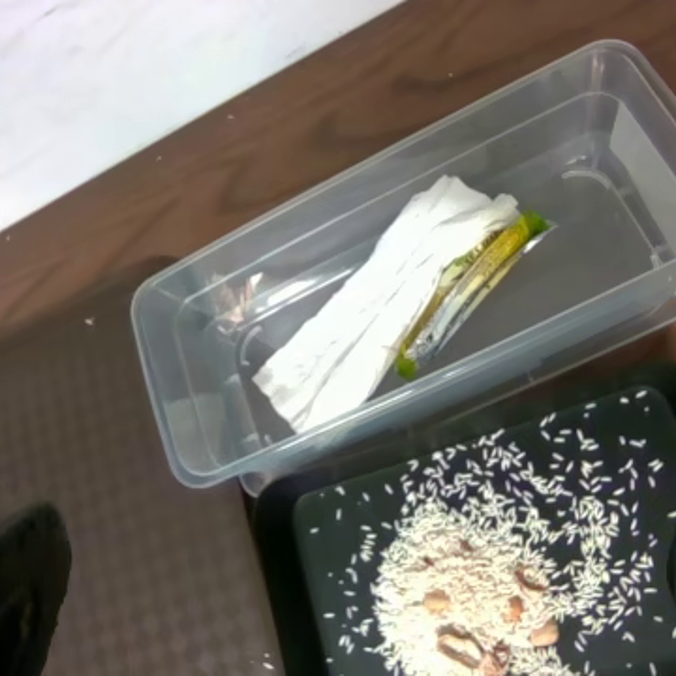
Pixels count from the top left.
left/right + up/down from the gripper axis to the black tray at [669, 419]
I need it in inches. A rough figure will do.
right: 7; down: 5

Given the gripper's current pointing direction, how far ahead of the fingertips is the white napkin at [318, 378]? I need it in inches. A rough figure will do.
11

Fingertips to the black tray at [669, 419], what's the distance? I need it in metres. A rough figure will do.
0.32

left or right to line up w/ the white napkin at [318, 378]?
left

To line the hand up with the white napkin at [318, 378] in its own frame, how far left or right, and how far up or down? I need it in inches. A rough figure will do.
left: 1; down: 5

